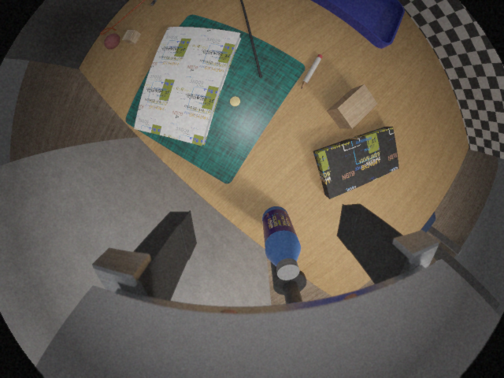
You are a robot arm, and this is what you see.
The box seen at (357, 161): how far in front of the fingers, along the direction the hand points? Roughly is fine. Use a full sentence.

Along the tool axis, the box seen at (357, 161) sits beyond the tool tip by 8 inches.

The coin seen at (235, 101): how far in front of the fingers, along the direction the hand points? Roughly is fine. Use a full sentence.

Along the tool axis, the coin seen at (235, 101) sits beyond the tool tip by 9 inches.

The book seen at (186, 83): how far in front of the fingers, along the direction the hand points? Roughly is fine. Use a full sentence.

Along the tool axis, the book seen at (186, 83) sits beyond the tool tip by 8 inches.

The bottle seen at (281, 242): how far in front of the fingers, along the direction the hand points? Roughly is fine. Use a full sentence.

Along the tool axis, the bottle seen at (281, 242) sits beyond the tool tip by 4 inches.

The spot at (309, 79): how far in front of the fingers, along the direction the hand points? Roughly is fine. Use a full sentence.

Along the tool axis, the spot at (309, 79) sits beyond the tool tip by 9 inches.

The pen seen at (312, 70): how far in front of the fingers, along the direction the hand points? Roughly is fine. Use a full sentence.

Along the tool axis, the pen seen at (312, 70) sits beyond the tool tip by 9 inches.

